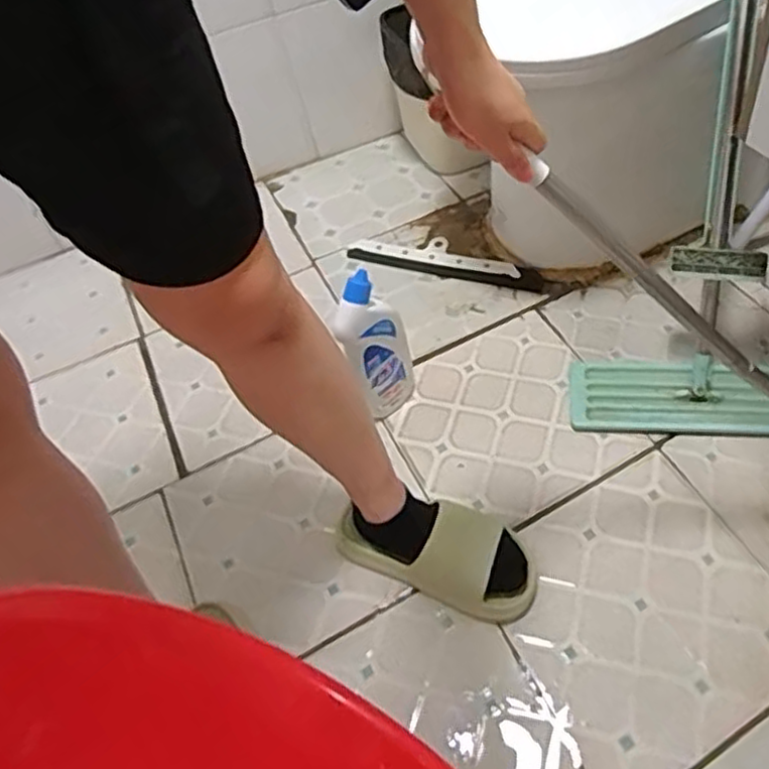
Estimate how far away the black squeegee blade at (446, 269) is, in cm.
115.4
